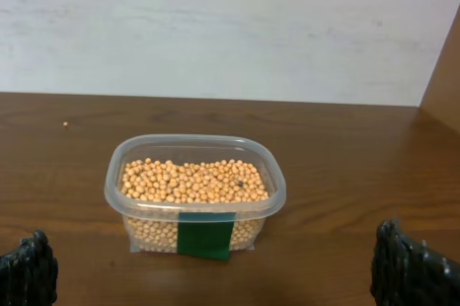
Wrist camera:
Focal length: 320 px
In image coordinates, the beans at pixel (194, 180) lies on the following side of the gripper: left.
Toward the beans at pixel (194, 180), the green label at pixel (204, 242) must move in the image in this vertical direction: up.
